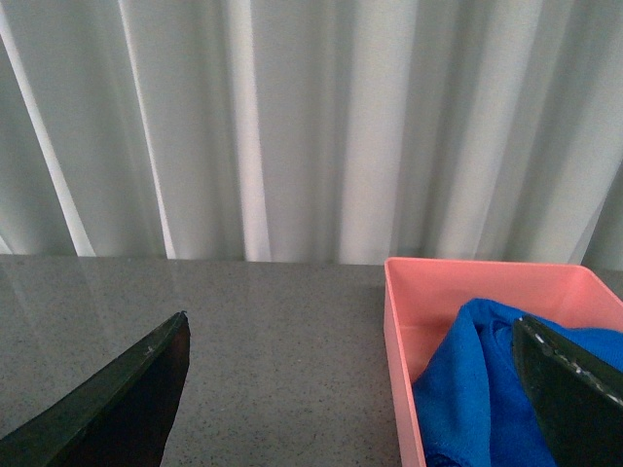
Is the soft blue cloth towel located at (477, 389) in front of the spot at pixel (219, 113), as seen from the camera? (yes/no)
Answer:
yes
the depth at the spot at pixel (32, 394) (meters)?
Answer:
0.423 m
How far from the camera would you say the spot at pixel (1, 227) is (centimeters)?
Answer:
66.0 cm
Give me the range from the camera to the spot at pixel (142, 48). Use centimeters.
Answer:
48.9 cm
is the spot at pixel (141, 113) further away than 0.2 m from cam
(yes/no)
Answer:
yes
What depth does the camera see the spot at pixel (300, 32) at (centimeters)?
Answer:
49.9 cm
